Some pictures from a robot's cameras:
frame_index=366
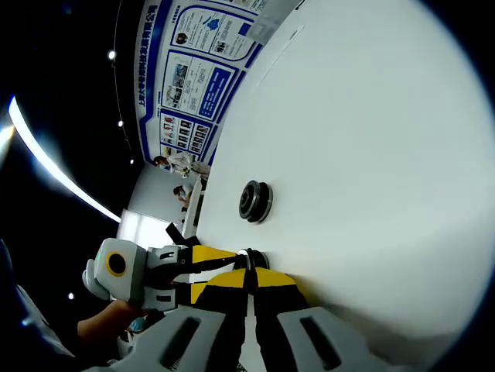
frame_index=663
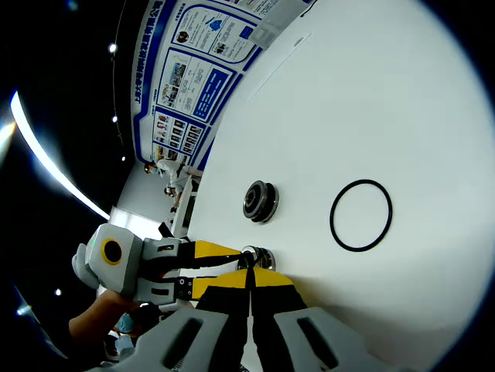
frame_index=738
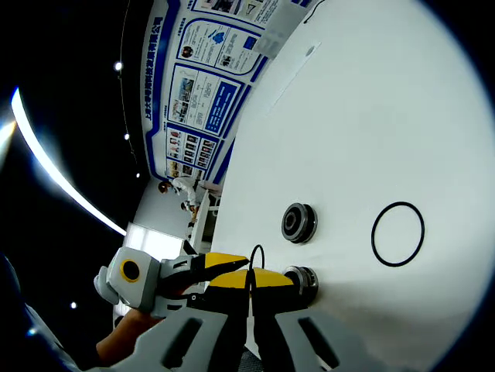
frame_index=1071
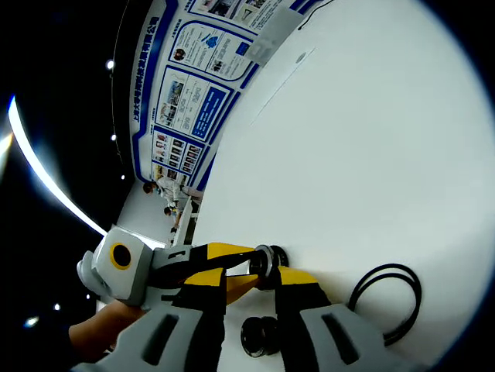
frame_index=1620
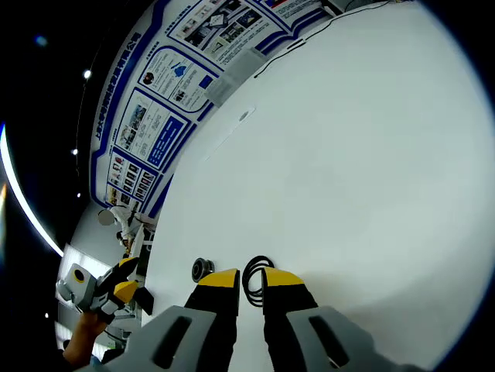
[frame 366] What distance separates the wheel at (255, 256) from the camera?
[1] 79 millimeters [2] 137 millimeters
2
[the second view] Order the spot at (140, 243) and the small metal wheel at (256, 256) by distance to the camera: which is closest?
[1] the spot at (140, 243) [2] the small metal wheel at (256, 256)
2
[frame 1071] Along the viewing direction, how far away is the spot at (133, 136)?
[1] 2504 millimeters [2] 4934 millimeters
1
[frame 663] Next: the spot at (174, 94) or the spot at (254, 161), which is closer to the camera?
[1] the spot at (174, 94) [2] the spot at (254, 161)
2
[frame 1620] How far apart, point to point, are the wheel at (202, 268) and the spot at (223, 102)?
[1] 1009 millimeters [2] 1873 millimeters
1
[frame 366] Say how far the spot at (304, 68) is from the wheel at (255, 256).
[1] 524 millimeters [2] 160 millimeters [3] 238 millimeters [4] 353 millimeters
3
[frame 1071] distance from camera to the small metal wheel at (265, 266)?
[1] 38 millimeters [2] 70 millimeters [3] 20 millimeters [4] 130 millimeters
4
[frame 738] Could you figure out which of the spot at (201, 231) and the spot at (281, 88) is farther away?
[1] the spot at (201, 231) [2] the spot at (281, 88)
1
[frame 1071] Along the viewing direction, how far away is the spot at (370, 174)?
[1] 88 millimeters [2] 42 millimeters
1
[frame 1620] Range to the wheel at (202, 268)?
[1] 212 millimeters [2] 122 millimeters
1
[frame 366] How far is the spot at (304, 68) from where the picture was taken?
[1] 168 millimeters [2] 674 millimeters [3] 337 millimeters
1
